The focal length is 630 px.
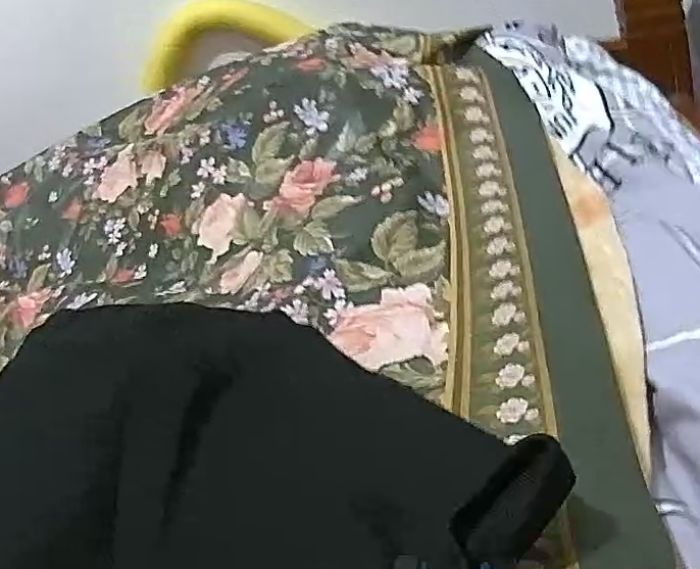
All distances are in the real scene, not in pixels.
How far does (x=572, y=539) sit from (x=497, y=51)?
1.289ft

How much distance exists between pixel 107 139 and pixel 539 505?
56.8 centimetres

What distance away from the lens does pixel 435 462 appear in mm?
152

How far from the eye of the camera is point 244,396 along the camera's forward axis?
7.93 inches

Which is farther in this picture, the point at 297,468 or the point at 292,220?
the point at 292,220

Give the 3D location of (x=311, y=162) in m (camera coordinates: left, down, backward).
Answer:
(0.026, -0.080, -0.411)

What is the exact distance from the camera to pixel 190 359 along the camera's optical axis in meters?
0.217

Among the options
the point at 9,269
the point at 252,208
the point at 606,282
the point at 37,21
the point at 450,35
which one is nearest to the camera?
the point at 606,282

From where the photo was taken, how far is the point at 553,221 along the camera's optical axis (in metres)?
0.291

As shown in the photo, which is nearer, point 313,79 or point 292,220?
point 292,220

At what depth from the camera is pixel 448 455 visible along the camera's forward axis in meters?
0.153

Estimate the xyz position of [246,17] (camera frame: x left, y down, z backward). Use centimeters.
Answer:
(21.8, -54.2, -118.4)

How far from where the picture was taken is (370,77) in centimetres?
41.2

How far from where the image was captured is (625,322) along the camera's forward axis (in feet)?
0.752

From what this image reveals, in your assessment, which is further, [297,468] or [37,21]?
[37,21]

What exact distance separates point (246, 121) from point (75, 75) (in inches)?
41.21

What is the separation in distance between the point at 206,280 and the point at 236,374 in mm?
196

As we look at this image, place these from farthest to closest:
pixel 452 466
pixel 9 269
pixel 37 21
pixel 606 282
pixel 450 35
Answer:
1. pixel 37 21
2. pixel 9 269
3. pixel 450 35
4. pixel 606 282
5. pixel 452 466

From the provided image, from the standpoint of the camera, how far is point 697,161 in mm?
353

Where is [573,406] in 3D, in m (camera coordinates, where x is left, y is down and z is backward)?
(-0.069, 0.036, -0.183)

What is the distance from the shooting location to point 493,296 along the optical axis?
25.5 cm

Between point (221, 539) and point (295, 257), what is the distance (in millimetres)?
203

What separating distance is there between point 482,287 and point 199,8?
114.3 centimetres
